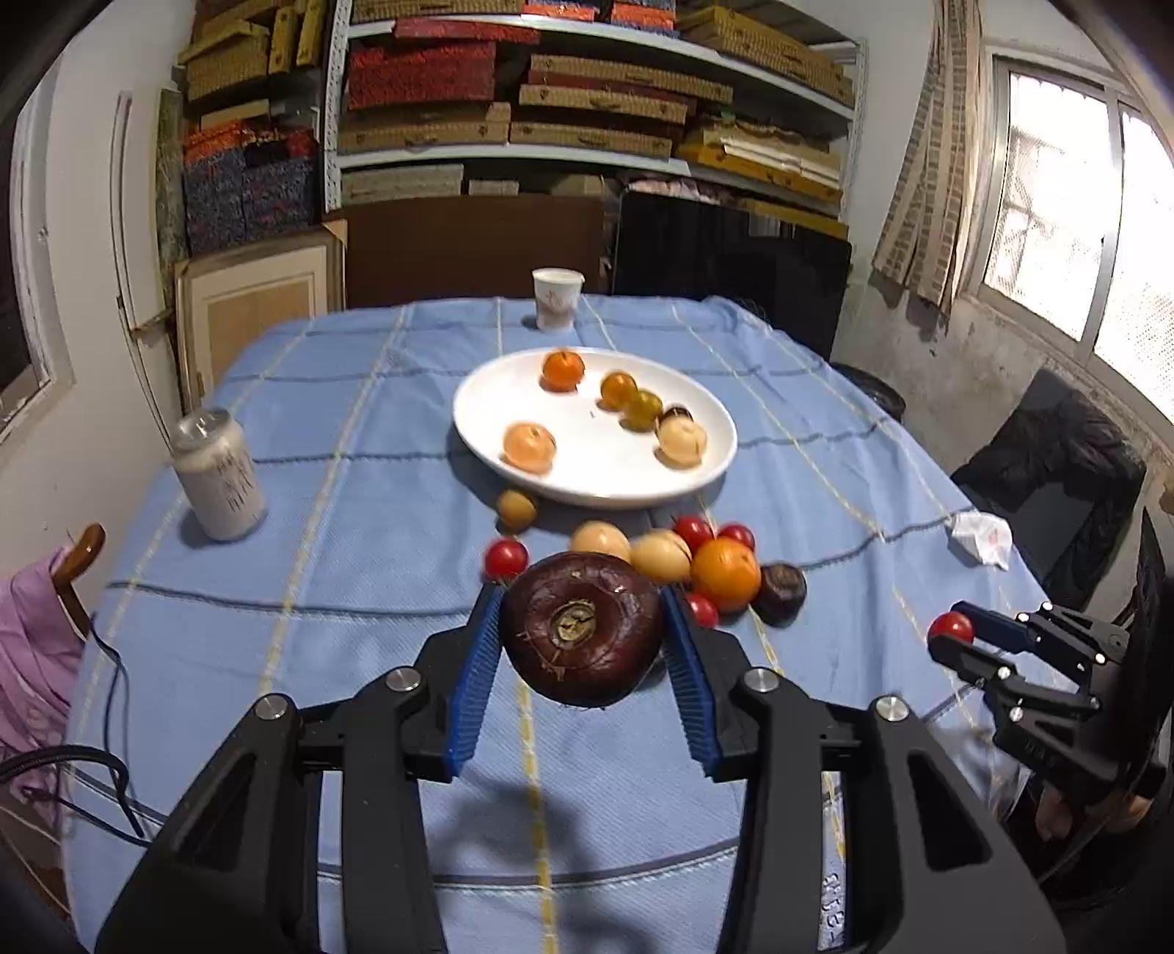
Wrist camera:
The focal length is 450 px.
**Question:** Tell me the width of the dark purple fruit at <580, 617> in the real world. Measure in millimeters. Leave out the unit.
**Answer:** 40

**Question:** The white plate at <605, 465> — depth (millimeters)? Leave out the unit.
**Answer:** 382

